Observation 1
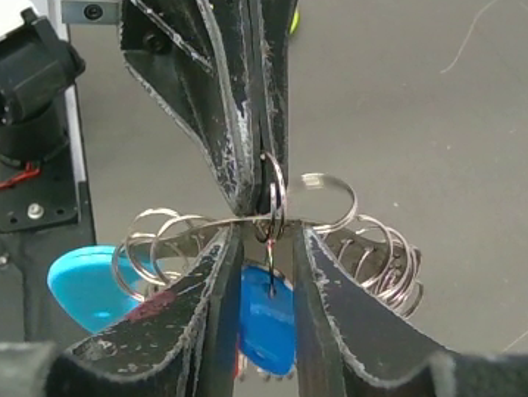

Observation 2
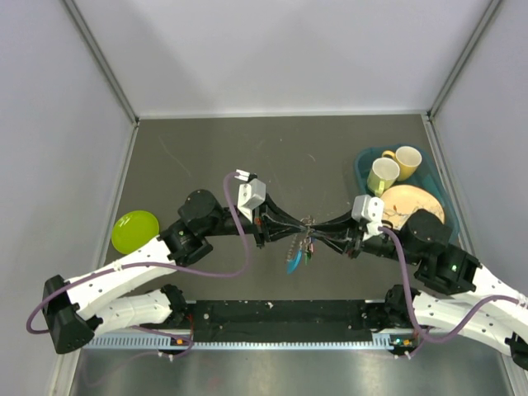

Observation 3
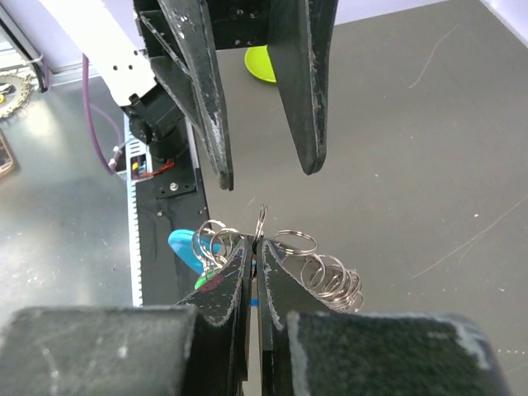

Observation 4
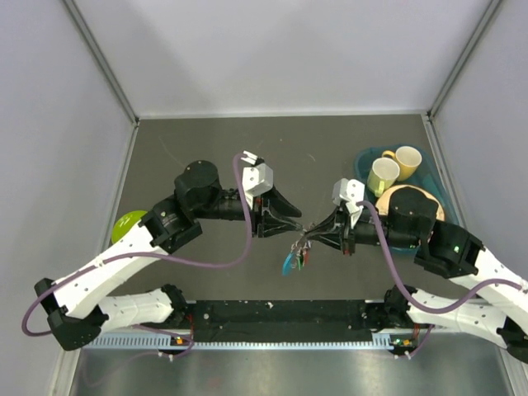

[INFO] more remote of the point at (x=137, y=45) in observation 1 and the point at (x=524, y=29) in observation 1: the point at (x=524, y=29) in observation 1
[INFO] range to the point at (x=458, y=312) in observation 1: 19.8 inches
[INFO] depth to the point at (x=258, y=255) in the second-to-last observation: 4.7 inches
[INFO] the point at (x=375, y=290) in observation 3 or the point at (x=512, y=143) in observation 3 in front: the point at (x=375, y=290) in observation 3
